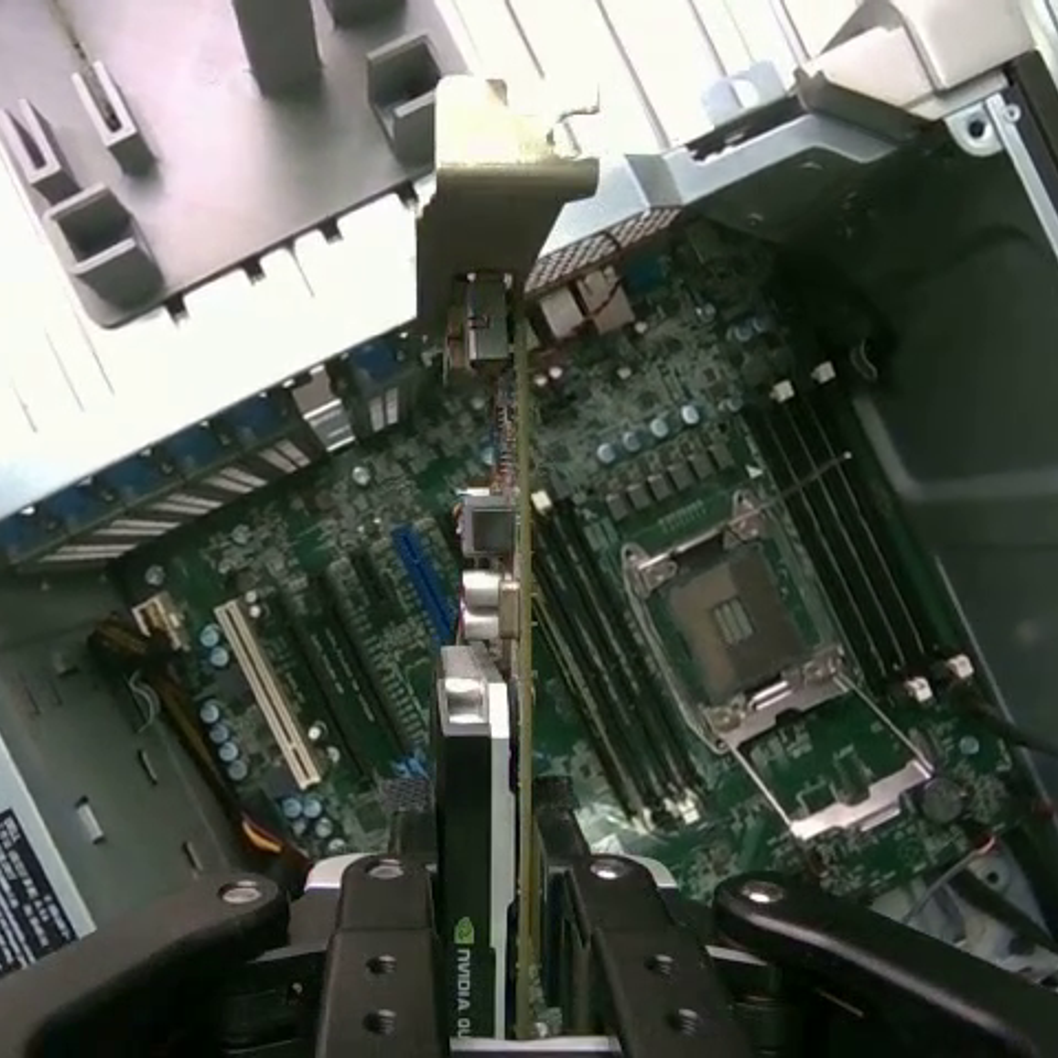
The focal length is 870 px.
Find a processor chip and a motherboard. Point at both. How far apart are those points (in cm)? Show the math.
Processor chip: pixel (732, 618), depth ≈ 38.7 cm
Motherboard: pixel (752, 666), depth ≈ 38.7 cm
Difference across the image ≈ 2.3 cm
Depth difference = 38.7 - 38.7 = 0.0 cm
Straight-line distance = sqrt(difference across the image^2 + depth difference^2) = sqrt(2.3^2 + 0.0^2) = 2.3 cm
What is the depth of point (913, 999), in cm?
8.3
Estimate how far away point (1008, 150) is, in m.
0.241
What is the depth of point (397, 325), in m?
0.235
